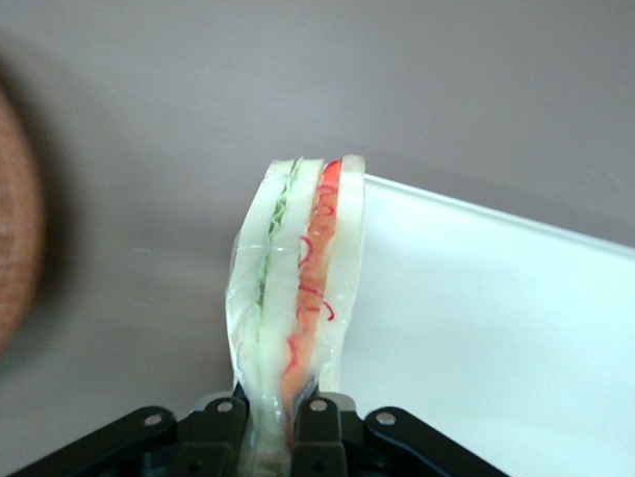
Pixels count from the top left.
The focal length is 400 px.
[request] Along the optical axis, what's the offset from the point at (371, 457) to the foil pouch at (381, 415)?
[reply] no foil pouch in this image
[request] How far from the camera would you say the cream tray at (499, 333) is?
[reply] 32.6 centimetres
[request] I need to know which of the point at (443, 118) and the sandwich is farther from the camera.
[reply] the point at (443, 118)
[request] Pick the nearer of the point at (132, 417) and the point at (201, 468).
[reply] the point at (201, 468)
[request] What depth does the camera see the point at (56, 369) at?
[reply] 31.4 centimetres
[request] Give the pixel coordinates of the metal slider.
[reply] not in the image
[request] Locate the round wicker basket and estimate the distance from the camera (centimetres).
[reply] (4, 250), 24.2 centimetres
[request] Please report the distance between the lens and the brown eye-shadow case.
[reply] no brown eye-shadow case in view
